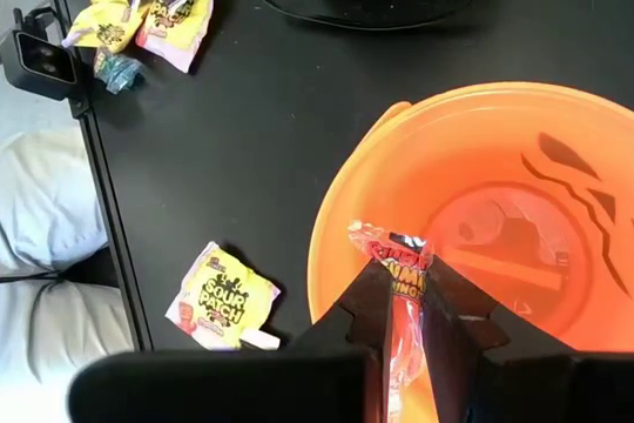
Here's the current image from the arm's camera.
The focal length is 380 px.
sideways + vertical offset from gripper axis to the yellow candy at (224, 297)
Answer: Approximately 0.121 m left and 0.109 m down.
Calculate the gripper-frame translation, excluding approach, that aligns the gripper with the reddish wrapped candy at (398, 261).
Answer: Roughly 0.003 m left and 0.009 m up.
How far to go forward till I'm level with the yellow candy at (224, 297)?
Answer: 0.151 m ahead.
